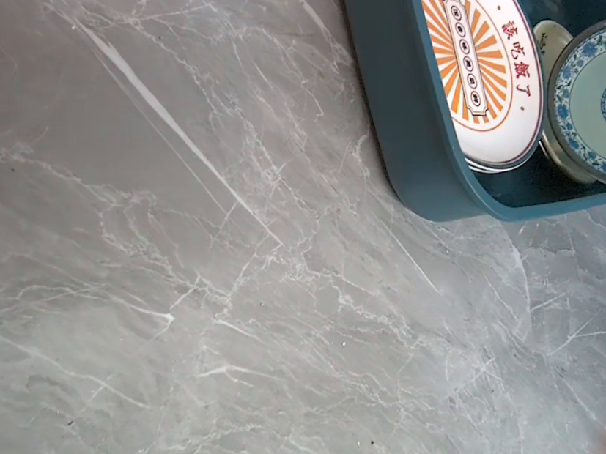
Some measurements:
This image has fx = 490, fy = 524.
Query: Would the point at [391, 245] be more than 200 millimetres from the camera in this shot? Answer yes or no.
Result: yes
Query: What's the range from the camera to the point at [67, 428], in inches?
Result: Roughly 8.0 inches.
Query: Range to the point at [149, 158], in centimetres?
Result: Roughly 24.4 centimetres.
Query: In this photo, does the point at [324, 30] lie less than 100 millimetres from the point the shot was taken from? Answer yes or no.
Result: no
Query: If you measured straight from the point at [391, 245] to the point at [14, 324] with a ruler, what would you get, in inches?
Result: Close to 8.1 inches.
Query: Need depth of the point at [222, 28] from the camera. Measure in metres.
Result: Its depth is about 0.283 metres.
